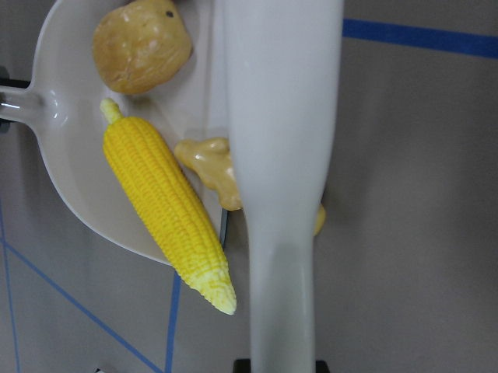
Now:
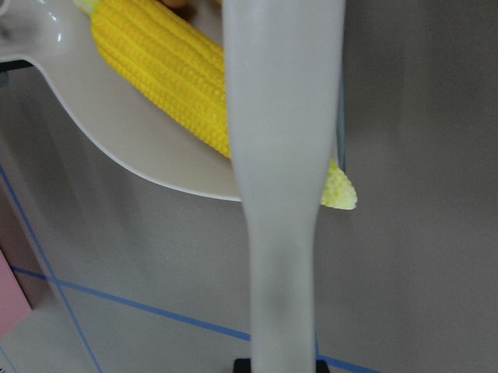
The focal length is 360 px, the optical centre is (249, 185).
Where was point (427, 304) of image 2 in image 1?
hidden
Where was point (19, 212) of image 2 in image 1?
out of view
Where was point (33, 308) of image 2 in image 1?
out of view
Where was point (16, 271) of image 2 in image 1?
out of view
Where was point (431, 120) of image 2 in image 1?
hidden
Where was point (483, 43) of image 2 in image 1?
hidden
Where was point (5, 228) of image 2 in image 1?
out of view
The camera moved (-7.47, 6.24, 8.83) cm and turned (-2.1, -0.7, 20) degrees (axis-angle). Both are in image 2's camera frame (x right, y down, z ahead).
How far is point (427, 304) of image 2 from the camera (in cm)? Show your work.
In image 1: hidden, so can't triangulate
Depth ≈ 26.0 cm
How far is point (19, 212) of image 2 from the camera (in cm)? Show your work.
In image 1: out of view, so can't triangulate
Depth ≈ 48.5 cm
